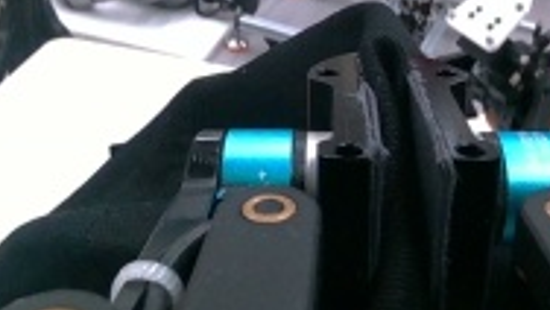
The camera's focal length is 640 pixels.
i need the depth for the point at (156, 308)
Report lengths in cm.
6.3 cm.
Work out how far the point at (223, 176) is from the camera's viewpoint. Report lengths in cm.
8.7 cm.
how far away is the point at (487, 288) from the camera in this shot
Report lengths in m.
0.082 m.
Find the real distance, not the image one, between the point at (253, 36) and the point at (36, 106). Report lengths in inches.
60.4 in.
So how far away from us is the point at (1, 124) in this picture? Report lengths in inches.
24.9 in.
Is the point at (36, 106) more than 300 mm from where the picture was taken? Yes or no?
Yes.
